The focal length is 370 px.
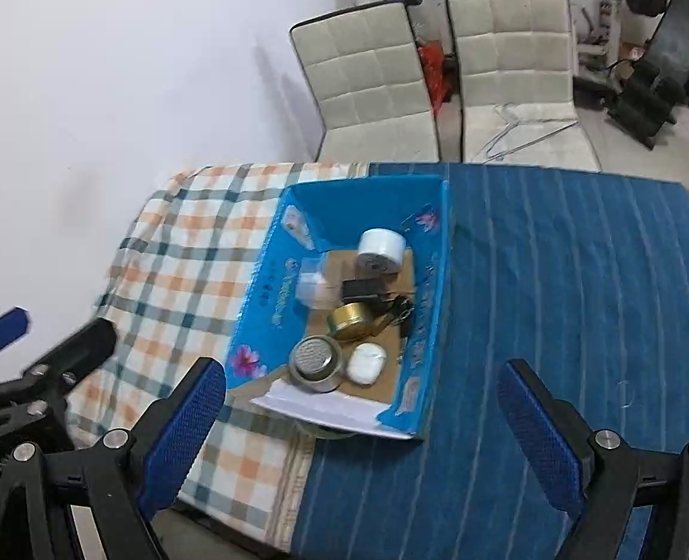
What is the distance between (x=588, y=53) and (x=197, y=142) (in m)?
2.139

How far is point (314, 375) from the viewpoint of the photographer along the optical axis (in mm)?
462

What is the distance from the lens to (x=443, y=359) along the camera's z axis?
0.471m

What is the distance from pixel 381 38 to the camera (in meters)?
0.964

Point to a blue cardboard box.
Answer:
[428,285]

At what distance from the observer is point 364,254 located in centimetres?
51.6

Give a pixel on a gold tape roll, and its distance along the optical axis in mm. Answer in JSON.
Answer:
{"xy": [354, 321], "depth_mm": 486}

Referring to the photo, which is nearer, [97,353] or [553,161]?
[97,353]

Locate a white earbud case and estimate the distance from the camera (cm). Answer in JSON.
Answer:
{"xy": [366, 364], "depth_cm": 48.0}

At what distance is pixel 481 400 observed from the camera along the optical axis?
1.411 feet

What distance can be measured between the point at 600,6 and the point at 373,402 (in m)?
2.207

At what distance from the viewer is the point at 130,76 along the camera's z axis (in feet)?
2.183

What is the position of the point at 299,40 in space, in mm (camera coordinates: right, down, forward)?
(-153, -775, 1002)

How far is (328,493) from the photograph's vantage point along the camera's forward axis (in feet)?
1.429

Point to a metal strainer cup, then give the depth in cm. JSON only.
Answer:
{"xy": [317, 362], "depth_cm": 46.4}

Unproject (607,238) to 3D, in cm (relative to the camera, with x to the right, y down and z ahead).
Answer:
(40.4, -6.0, 45.8)

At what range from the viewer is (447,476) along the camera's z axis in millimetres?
399

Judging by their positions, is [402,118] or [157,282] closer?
[157,282]

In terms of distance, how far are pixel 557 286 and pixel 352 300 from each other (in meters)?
0.296

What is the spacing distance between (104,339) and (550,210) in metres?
0.589

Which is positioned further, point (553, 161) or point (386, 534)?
point (553, 161)
